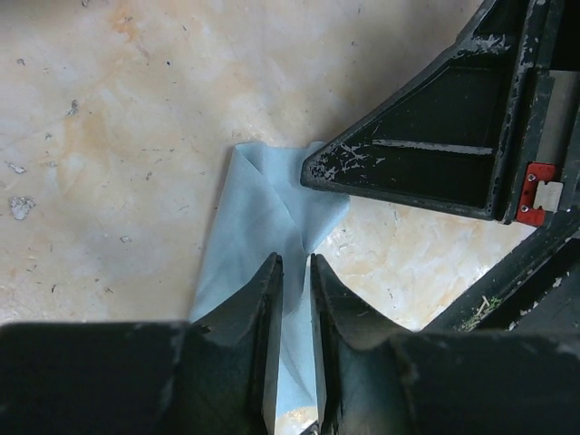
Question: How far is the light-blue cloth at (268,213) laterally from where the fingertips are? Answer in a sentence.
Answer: The lateral move that lines the hand up with the light-blue cloth at (268,213) is 0.5 in to the left.

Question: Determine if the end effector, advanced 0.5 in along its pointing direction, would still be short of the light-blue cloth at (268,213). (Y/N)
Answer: Y.

